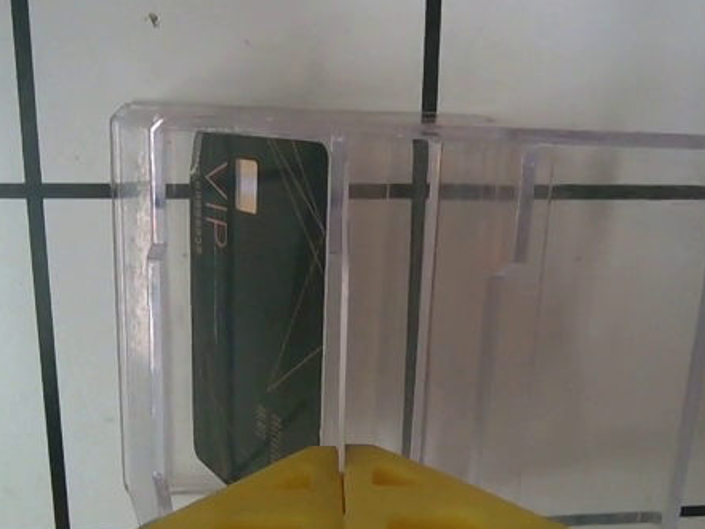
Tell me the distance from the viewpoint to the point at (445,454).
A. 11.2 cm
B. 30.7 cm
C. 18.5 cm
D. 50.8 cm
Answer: C
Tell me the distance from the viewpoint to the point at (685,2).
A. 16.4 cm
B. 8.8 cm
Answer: A
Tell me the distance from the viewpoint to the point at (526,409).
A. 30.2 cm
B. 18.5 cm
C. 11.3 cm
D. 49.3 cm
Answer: B
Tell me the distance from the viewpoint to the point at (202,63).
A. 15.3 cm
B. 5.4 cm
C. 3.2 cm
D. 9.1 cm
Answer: A
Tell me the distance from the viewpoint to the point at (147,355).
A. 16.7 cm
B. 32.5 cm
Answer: A
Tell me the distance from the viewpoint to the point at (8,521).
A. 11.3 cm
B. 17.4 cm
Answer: B
